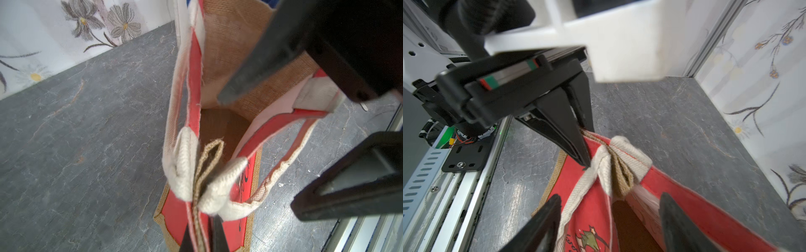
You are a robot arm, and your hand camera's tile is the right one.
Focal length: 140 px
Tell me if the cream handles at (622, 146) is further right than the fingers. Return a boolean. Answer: true
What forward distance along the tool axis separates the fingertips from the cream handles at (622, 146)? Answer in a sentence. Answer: Counting only the direction the gripper points, the cream handles at (622, 146) is ahead of the jaw tips by 3cm.
